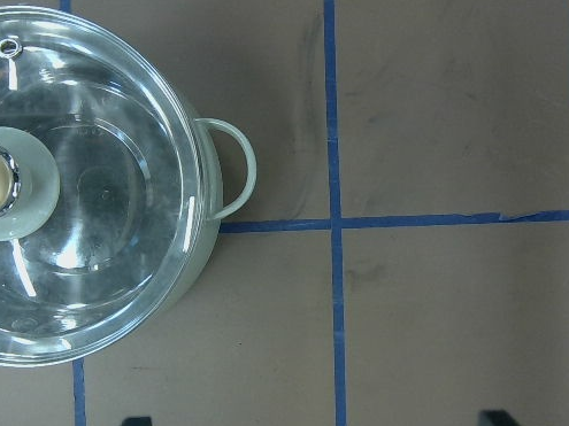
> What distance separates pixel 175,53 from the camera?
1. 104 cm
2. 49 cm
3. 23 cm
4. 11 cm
2.
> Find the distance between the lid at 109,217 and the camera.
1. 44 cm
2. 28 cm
1.
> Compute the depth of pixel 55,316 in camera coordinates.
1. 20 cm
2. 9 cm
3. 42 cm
3.
